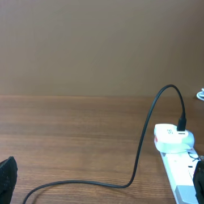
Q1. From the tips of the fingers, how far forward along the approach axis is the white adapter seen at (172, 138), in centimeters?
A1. 21.0

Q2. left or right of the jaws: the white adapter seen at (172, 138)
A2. right

